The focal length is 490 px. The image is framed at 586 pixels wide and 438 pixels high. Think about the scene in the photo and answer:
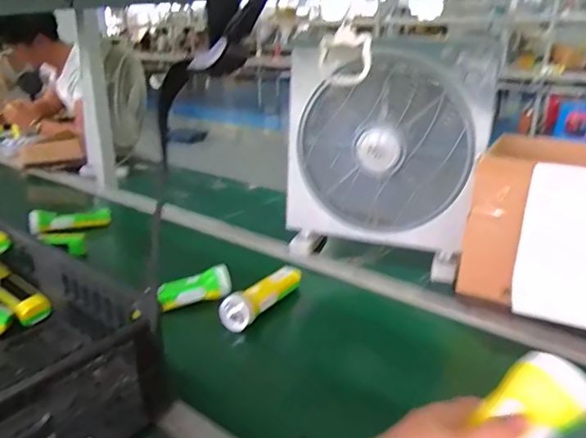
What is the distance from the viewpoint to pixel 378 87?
895 mm

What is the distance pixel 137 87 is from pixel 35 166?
407 mm

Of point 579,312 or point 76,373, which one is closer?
point 76,373

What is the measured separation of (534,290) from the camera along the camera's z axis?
2.259 feet

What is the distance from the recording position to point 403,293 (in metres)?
0.868

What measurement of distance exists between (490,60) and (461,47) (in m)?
0.053

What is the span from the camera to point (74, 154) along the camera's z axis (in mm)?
1623

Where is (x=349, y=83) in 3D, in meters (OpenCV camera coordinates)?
(0.106, -0.252, 0.906)

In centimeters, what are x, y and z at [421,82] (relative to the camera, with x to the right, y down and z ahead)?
(22.5, -23.9, 84.8)

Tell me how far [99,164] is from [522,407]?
1345 millimetres

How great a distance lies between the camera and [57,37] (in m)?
1.941

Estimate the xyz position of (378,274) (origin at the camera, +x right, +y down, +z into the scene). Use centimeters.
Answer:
(16.7, 10.8, 95.2)

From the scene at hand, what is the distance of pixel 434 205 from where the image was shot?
90.9 cm

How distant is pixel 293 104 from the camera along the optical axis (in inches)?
37.25

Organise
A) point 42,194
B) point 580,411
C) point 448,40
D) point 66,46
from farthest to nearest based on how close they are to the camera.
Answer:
point 66,46, point 42,194, point 448,40, point 580,411

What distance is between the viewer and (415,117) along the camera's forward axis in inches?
34.43

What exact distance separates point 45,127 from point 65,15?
0.439 metres

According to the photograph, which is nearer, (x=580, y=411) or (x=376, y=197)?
(x=580, y=411)

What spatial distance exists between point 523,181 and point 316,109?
40.6 centimetres

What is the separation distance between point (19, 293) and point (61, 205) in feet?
2.737

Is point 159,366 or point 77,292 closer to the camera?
point 159,366

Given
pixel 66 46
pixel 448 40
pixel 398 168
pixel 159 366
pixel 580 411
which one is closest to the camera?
pixel 580 411

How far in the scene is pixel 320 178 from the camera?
39.82 inches
